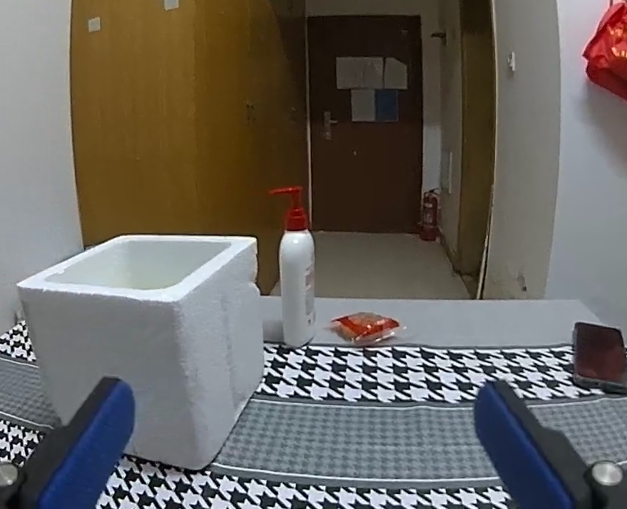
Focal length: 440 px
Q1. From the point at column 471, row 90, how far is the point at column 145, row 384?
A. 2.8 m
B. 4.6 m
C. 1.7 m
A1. A

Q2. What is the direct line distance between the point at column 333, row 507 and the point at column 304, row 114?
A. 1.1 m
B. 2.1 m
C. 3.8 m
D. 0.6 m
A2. C

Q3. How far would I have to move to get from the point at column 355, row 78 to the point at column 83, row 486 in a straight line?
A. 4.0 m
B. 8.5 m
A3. A

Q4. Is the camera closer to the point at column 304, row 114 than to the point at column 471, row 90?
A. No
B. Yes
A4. A

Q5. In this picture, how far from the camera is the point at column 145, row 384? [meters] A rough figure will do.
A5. 0.3 m.

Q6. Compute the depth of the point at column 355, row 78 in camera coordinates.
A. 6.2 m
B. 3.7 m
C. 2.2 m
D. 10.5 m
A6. B

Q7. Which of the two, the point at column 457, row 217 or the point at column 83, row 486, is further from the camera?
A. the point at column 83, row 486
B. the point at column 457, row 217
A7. B

